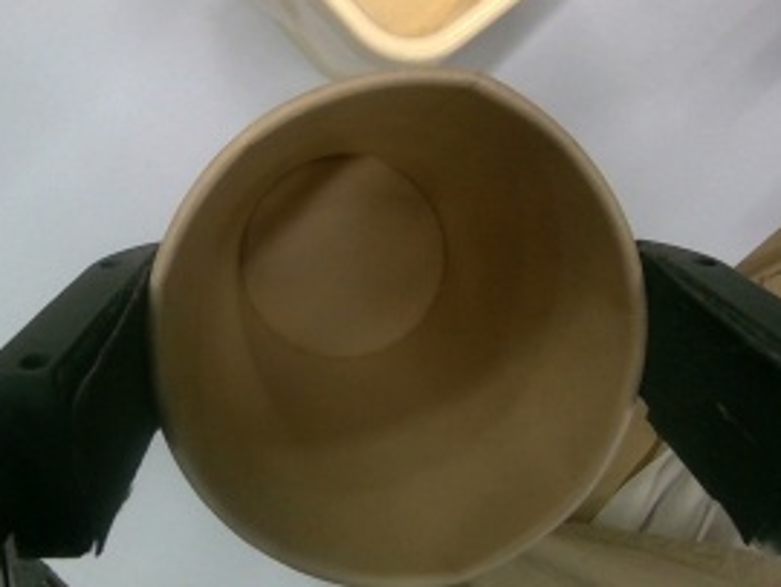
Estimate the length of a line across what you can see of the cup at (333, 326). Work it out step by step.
Actual size ~ 6.3 cm
Edge pixels: (151, 326), (643, 326)
Size in the image = 643 - 151 = 492 px
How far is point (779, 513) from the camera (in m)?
0.065
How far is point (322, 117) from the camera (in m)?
0.079
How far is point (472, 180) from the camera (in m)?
0.113
